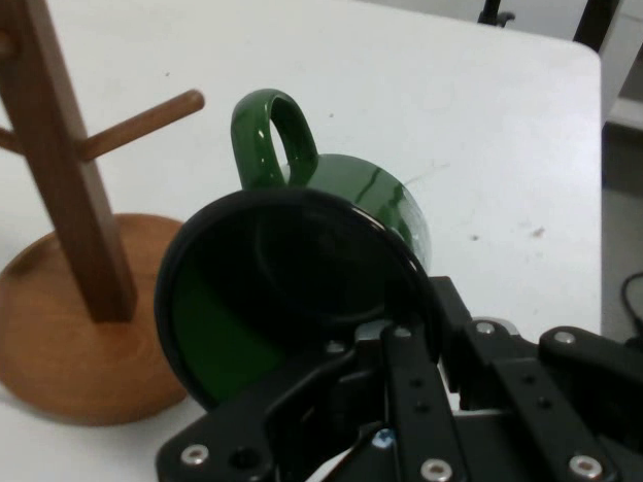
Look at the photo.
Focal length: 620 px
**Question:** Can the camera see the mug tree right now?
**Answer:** Yes

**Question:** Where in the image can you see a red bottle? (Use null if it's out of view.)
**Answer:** null

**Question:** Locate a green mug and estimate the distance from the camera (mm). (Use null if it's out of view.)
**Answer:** (298, 282), 248 mm

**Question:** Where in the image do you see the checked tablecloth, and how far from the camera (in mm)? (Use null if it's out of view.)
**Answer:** null

